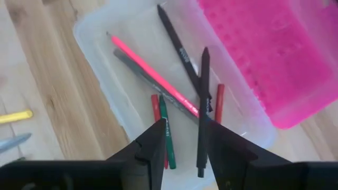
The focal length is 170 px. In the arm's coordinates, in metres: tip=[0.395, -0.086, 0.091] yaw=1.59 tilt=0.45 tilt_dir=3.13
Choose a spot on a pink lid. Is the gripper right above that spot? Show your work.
Pink lid: at (258, 52)
Spot straight below the gripper: (176, 119)
Offset right in the picture ≈ 0.105 m
Offset up in the picture ≈ 0.084 m
Picture right, in the arm's axes = (cos(yaw), sin(yaw)) = (cos(1.59), sin(1.59)) = (-0.019, 1.000)
Picture up, in the arm's axes = (-sin(yaw), cos(yaw)) = (-1.000, -0.019)
Move = offset right × picture right + offset up × picture up = 0.105 × (-0.019, 1.000) + 0.084 × (-1.000, -0.019) = (-0.086, 0.103) m
New position = tip + move = (0.395, -0.086) + (-0.086, 0.103) = (0.309, 0.017) m
Length of the move = √((-0.086)² + 0.103²) = 0.134 m
Lined up (within 0.02 m)? 0.134 ≥ 0.02, so no
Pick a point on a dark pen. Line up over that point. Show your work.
Dark pen: at (203, 111)
Spot straight below the gripper: (176, 119)
Offset right in the picture ≈ 0.029 m
Offset up in the picture ≈ 0.009 m
Picture right, in the arm's axes = (cos(yaw), sin(yaw)) = (cos(1.59), sin(1.59)) = (-0.019, 1.000)
Picture up, in the arm's axes = (-sin(yaw), cos(yaw)) = (-1.000, -0.019)
Move = offset right × picture right + offset up × picture up = 0.029 × (-0.019, 1.000) + 0.009 × (-1.000, -0.019) = (-0.010, 0.029) m
New position = tip + move = (0.395, -0.086) + (-0.010, 0.029) = (0.385, -0.057) m
Length of the move = √((-0.010)² + 0.029²) = 0.031 m
Lined up before the move (within 0.02 m)? 0.031 ≥ 0.02, so no
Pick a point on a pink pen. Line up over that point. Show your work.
Pink pen: at (154, 74)
Spot straight below the gripper: (176, 119)
Offset right in the picture ≈ -0.028 m
Offset up in the picture ≈ 0.053 m
Picture right, in the arm's axes = (cos(yaw), sin(yaw)) = (cos(1.59), sin(1.59)) = (-0.019, 1.000)
Picture up, in the arm's axes = (-sin(yaw), cos(yaw)) = (-1.000, -0.019)
Move = offset right × picture right + offset up × picture up = -0.028 × (-0.019, 1.000) + 0.053 × (-1.000, -0.019) = (-0.052, -0.029) m
New position = tip + move = (0.395, -0.086) + (-0.052, -0.029) = (0.343, -0.115) m
Length of the move = √((-0.052)² + (-0.029)²) = 0.060 m
Lined up before the move (within 0.02 m)? 0.060 ≥ 0.02, so no
